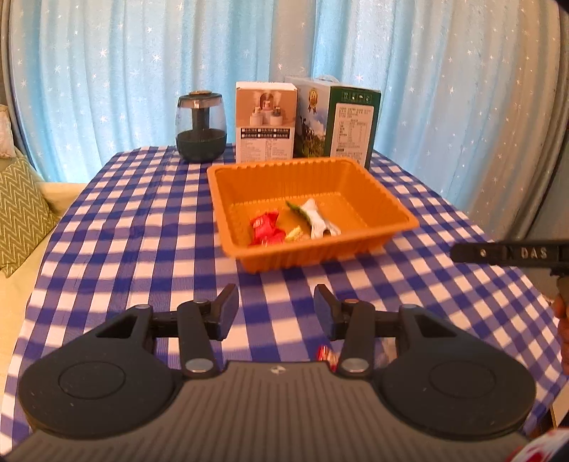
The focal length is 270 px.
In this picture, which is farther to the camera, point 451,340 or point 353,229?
point 353,229

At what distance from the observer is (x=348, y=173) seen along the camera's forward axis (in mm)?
489

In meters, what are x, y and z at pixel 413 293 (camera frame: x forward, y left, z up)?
(0.319, -0.185, -0.093)

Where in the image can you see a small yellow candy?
(294,235)

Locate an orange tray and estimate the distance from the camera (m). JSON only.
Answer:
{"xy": [391, 204], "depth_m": 0.389}

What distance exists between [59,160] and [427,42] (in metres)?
1.613

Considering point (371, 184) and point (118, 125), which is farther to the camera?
point (118, 125)

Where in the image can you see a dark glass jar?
(202, 128)

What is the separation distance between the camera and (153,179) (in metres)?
0.531

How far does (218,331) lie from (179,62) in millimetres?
896

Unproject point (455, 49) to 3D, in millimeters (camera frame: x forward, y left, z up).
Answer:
(617, -622, 613)

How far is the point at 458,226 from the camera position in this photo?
0.458 metres

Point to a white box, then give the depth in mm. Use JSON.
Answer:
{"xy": [266, 121], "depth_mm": 558}

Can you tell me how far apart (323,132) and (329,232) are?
9.95 inches

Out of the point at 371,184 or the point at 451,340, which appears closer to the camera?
the point at 451,340

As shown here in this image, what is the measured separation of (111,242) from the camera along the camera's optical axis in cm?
35.7

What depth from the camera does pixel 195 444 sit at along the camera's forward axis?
35mm

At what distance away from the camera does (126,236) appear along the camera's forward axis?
1.220 ft

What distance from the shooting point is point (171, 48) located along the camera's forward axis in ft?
2.251

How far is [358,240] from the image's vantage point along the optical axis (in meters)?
0.340

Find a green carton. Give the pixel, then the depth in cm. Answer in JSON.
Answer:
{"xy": [341, 123], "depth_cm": 50.9}

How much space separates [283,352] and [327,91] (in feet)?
1.512

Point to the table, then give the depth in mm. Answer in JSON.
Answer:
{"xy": [107, 231], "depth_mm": 375}
